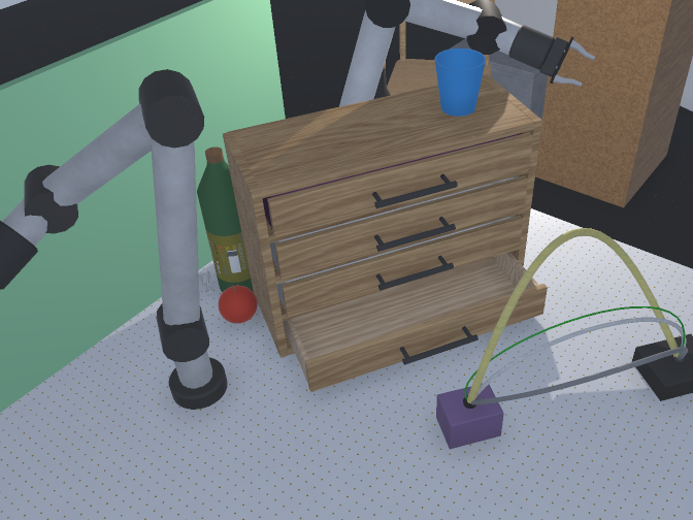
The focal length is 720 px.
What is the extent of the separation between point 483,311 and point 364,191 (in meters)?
0.318

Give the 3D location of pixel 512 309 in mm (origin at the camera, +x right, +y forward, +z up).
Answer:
(248, 1068, -73)

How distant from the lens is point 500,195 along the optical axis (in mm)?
1256

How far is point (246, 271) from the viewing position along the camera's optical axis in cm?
141.9

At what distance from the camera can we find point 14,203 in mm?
1487

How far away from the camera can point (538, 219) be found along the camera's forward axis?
1587mm

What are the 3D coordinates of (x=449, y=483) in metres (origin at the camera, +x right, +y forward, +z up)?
(0.158, 1.099, -0.342)

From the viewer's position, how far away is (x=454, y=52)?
4.014 ft

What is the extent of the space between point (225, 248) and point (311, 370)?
1.040ft

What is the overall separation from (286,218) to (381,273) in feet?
0.753

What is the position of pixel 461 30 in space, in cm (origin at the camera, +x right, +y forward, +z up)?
(22.3, 138.8, 44.5)

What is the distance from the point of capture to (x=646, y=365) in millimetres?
1208

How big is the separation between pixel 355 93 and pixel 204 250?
0.761 metres

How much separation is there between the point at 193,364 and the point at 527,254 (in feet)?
2.369

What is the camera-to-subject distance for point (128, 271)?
1.791 meters

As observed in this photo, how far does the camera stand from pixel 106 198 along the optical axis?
1.658 m

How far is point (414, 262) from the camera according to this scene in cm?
127.9
